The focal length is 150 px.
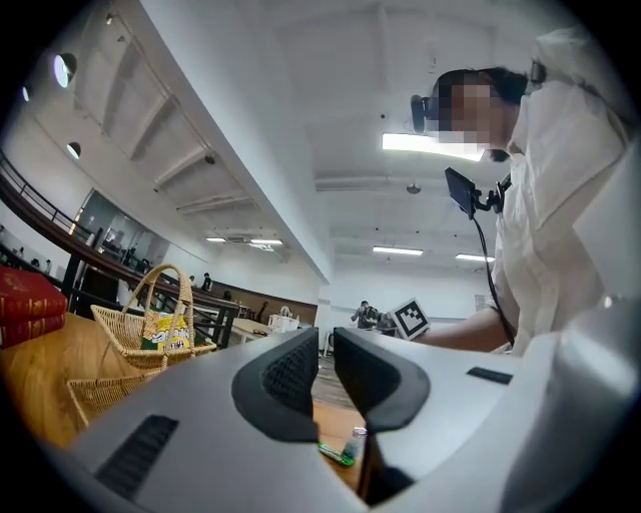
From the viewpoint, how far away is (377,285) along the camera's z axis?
4482mm

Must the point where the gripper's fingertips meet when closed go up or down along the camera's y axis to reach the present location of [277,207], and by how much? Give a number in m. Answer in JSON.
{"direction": "up", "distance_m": 0.657}

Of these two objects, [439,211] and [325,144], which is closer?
[325,144]

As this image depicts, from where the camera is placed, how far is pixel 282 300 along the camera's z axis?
5.005m

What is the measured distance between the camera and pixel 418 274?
170.73 inches

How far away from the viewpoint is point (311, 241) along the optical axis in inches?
120.66

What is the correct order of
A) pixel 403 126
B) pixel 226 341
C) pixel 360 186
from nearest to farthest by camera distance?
pixel 226 341, pixel 403 126, pixel 360 186

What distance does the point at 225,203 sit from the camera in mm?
3806

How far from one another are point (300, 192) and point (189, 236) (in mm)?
5616

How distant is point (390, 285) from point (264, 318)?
429.6 centimetres

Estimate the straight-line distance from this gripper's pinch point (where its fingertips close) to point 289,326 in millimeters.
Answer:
1801

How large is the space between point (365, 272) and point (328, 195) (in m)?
2.687

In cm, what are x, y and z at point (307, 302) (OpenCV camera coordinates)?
(-48.4, 152.8, 481.9)

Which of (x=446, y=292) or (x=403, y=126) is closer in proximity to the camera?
(x=403, y=126)

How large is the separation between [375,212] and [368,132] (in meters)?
1.770

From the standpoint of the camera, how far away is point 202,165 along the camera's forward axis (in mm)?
2851

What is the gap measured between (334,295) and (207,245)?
18.893 ft

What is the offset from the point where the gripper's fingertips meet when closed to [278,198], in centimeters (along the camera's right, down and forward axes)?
(-57.0, -78.0, 172.6)

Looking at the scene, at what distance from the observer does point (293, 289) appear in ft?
16.626

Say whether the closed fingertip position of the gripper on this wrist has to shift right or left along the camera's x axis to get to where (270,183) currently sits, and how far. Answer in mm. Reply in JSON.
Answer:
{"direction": "left", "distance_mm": 619}

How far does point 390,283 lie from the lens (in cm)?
441.8

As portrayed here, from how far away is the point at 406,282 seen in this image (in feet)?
14.190

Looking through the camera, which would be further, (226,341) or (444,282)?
(444,282)

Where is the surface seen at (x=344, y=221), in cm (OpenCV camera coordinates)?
(55.1, -87.3, 385.6)

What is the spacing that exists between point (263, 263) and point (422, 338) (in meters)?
5.929

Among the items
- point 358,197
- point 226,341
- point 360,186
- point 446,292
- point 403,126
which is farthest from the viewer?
point 446,292

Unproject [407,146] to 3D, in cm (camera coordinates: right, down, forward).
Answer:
(93.2, -120.4, 133.7)
